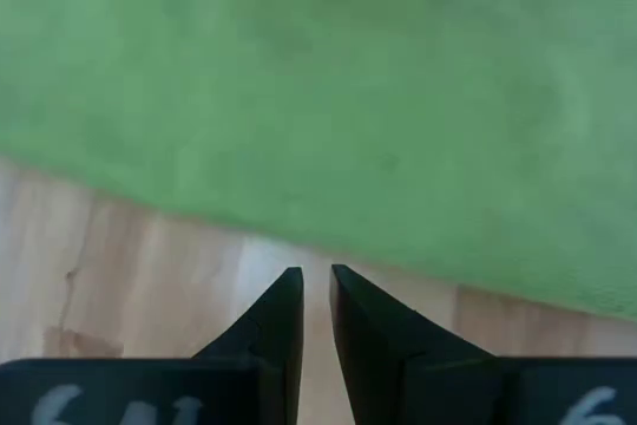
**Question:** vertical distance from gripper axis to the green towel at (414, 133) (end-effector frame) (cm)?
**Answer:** up: 3.2

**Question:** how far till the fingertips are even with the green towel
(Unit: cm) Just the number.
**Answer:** 7.5

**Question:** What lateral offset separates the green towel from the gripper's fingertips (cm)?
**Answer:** right: 5.0

